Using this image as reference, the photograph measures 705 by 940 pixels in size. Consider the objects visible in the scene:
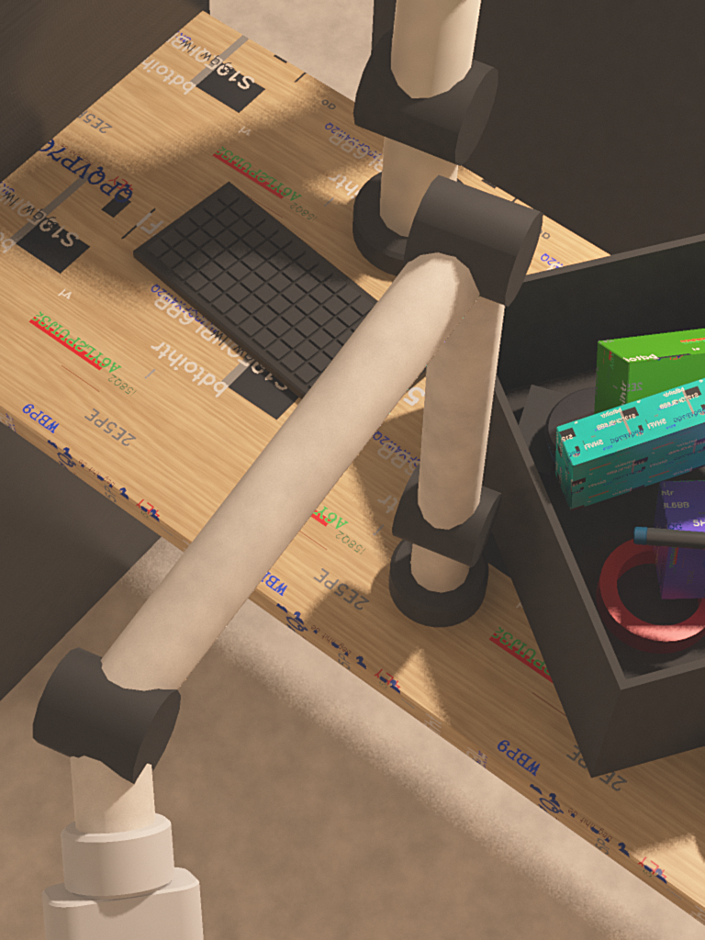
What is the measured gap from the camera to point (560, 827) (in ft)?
8.518

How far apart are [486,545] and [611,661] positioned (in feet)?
0.900

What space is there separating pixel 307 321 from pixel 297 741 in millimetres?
954

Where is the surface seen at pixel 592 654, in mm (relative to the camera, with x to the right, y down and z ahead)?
(191, 147, 1531)

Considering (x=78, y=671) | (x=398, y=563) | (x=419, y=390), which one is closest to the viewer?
(x=78, y=671)

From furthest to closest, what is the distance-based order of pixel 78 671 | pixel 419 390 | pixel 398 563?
1. pixel 419 390
2. pixel 398 563
3. pixel 78 671

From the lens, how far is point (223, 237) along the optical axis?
1.903m

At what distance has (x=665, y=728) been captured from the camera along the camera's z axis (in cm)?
157.8

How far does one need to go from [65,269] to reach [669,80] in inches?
30.13

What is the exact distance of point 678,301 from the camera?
70.55 inches

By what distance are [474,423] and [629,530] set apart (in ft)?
1.198

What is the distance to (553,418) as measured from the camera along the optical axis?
1731 millimetres

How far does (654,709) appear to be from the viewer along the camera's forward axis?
153.5 centimetres

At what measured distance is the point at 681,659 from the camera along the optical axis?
5.519ft

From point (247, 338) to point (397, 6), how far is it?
0.351 meters

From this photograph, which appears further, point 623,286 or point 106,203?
point 106,203

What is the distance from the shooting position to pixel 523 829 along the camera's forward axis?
2593mm

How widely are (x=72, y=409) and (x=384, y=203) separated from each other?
0.363 meters

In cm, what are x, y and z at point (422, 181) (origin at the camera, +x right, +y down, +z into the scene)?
(6.6, -27.2, 181.4)

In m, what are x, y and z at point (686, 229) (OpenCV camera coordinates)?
(0.412, -0.297, 2.380)

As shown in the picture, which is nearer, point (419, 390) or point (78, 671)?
point (78, 671)

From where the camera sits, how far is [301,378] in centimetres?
181.5

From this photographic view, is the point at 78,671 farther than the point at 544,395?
No
